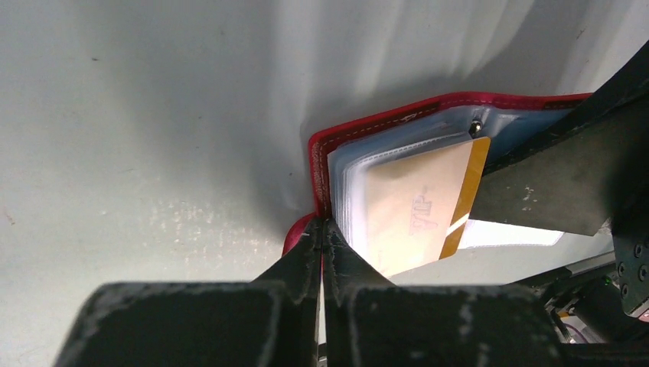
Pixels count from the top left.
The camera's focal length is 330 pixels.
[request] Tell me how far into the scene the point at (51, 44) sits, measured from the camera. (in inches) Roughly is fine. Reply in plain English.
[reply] From the viewpoint of this photo, the point at (51, 44) is 3in away.
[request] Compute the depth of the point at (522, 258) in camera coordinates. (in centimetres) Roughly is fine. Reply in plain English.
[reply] The camera sees the point at (522, 258) at a depth of 30cm.
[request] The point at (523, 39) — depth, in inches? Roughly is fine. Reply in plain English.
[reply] The point at (523, 39) sits 5in from the camera.
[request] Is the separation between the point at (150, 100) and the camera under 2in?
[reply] nope
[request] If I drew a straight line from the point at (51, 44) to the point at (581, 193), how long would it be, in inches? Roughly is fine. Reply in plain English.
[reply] As the crow flies, the point at (51, 44) to the point at (581, 193) is 7in.
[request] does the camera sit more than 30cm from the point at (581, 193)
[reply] nope
